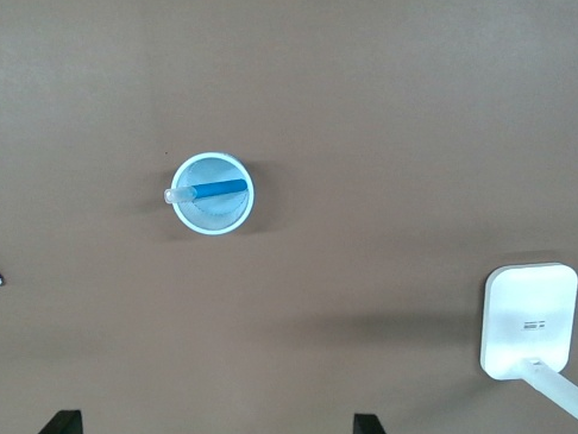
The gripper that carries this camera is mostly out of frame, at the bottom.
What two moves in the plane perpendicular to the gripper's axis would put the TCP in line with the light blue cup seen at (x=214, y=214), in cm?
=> Shift 3.3 cm left and 6.5 cm up.
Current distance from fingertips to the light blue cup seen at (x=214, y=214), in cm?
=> Estimated at 43.9 cm.
